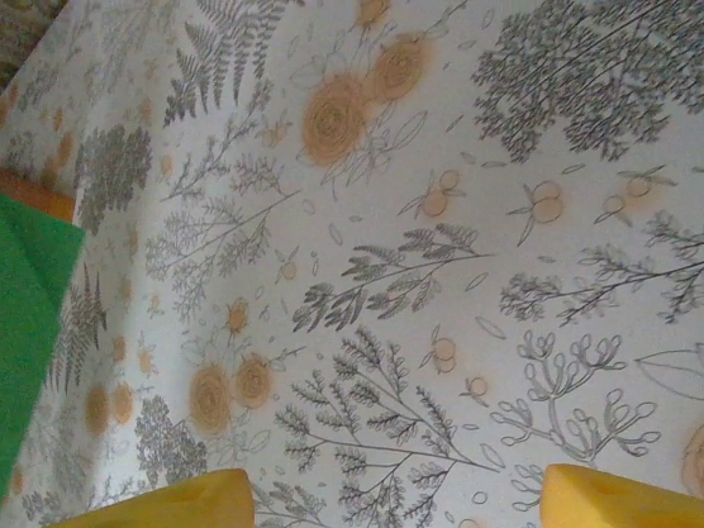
What's the sideways correction so the jaws line up with the plane seen at (14, 342) (centimeters)?
For the plane seen at (14, 342): 17.5 centimeters to the left.
Robot, how far forward along the tool axis is the plane seen at (14, 342) from your fingertips (centimeters)?
Approximately 13.0 centimeters.
